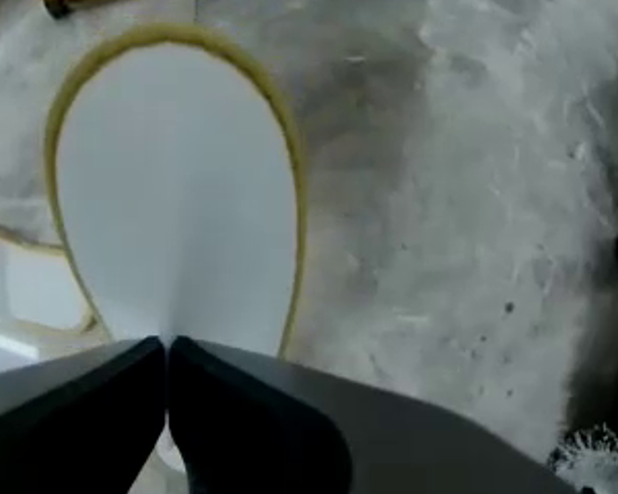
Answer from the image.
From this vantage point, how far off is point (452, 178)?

About 281 mm

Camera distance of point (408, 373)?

About 257 mm

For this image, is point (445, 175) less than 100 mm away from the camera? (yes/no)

No

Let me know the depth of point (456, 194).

About 279 mm

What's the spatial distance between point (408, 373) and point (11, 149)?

About 480 mm

